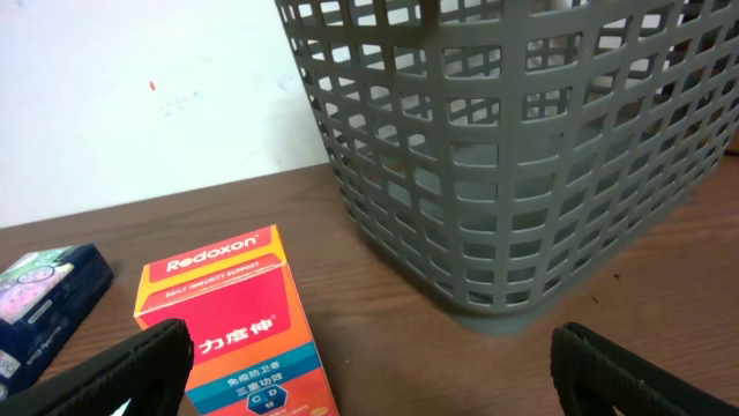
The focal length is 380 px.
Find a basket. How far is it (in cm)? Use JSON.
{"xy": [529, 90], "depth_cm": 15.5}
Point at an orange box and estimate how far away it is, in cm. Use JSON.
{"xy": [222, 287], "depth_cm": 16.8}
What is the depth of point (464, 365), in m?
0.27
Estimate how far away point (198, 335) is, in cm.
17.4
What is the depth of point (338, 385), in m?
0.27
